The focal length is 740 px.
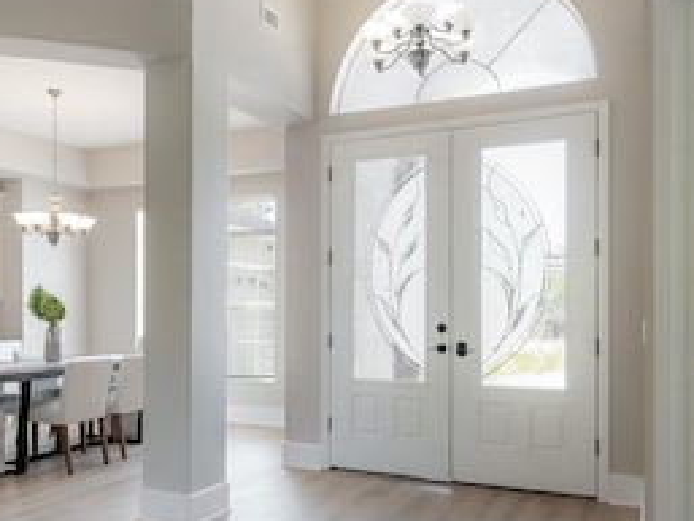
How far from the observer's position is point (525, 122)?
4915 millimetres

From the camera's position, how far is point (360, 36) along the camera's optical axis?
545cm

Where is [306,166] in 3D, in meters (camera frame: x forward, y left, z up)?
(5.59, 0.32, 0.68)

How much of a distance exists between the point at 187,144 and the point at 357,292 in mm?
1848

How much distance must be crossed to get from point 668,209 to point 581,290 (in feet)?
5.92

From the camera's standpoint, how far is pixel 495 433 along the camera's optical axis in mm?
4869

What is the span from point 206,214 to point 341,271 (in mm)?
1522

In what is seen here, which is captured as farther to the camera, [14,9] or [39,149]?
[39,149]

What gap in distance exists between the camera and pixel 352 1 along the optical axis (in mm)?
5539

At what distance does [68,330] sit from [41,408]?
3241 millimetres

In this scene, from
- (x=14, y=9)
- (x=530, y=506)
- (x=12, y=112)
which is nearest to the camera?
(x=14, y=9)

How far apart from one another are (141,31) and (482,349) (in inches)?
112

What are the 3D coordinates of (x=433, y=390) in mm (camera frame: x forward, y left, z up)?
(5056, -579, -908)

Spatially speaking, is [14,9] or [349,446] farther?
[349,446]

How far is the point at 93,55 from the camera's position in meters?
3.97

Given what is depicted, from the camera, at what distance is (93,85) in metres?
6.14

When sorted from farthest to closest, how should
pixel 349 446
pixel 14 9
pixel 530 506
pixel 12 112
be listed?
pixel 12 112, pixel 349 446, pixel 530 506, pixel 14 9

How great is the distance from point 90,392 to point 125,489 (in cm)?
97

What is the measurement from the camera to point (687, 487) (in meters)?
2.90

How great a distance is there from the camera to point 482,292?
16.2 feet

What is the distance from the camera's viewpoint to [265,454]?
19.3 feet

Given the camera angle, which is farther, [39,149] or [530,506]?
[39,149]

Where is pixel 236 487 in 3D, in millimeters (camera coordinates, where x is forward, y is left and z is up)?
(4749, 743, -1516)
